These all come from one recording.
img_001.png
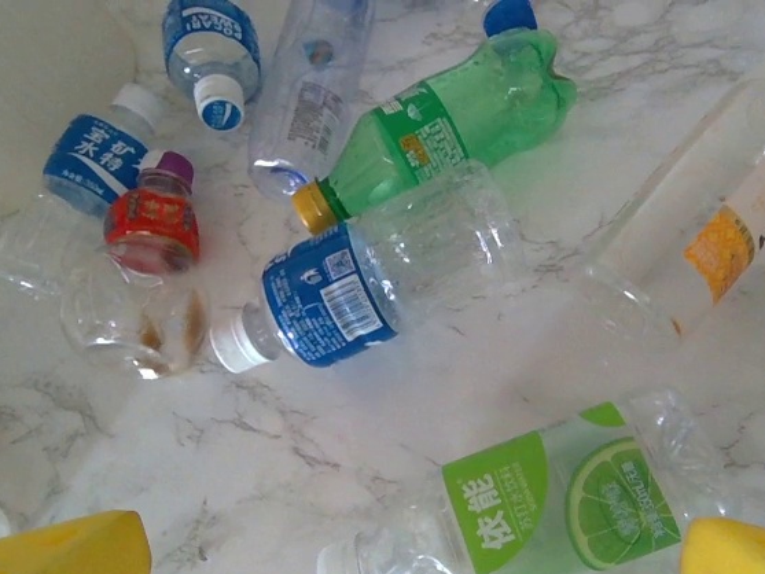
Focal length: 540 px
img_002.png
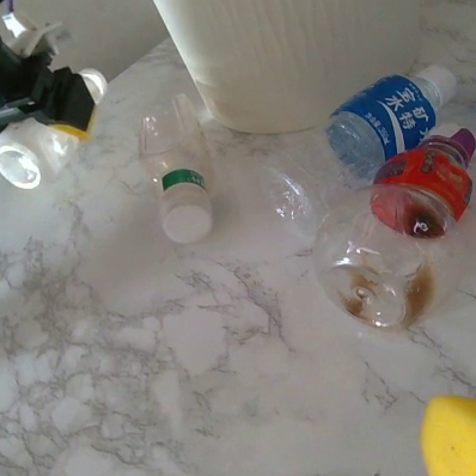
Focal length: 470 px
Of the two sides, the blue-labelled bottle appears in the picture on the right.
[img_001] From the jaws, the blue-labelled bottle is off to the left as seen in the photo.
